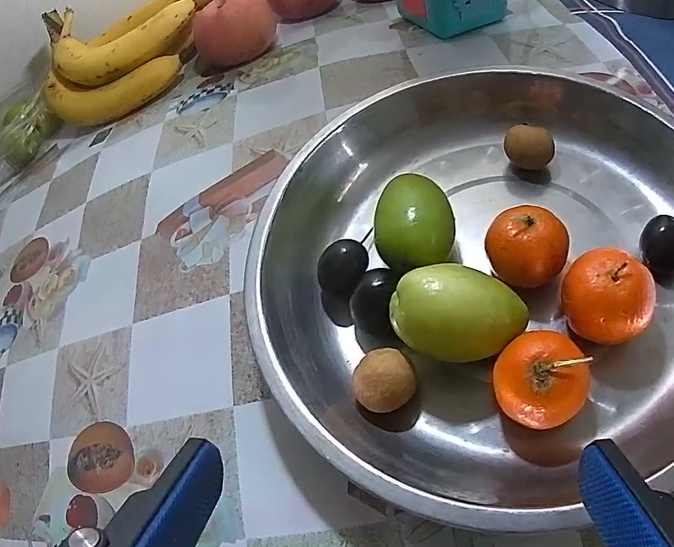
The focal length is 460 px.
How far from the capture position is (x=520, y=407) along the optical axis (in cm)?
14.7

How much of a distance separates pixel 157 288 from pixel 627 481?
0.250 meters

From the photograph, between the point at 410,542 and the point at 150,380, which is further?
the point at 150,380

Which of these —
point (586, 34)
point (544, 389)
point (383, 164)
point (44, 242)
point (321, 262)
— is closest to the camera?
point (544, 389)

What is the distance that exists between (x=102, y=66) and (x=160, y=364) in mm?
298

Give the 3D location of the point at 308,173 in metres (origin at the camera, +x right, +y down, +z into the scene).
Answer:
(-0.015, -0.051, 0.230)

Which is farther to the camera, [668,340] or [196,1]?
[196,1]

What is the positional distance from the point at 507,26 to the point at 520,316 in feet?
0.889

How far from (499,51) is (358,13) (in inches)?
5.90

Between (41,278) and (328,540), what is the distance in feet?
0.945

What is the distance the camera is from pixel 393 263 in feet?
0.639

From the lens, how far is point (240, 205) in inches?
10.68

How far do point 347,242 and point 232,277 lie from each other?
0.074 meters

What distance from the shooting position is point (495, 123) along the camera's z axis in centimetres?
24.3

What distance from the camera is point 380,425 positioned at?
6.90 inches

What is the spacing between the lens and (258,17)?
340 millimetres

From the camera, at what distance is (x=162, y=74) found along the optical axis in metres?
0.368

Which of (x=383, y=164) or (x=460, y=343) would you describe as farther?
(x=383, y=164)

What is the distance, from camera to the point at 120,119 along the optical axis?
0.392 metres

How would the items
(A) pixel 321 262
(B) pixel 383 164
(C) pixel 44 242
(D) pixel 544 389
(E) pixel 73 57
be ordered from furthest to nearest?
(E) pixel 73 57, (C) pixel 44 242, (B) pixel 383 164, (A) pixel 321 262, (D) pixel 544 389

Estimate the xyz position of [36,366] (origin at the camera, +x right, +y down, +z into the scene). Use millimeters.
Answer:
(-207, 56, 260)

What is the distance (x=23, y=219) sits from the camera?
1.171 ft

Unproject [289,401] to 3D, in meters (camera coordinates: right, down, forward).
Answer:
(-0.018, 0.046, 0.163)
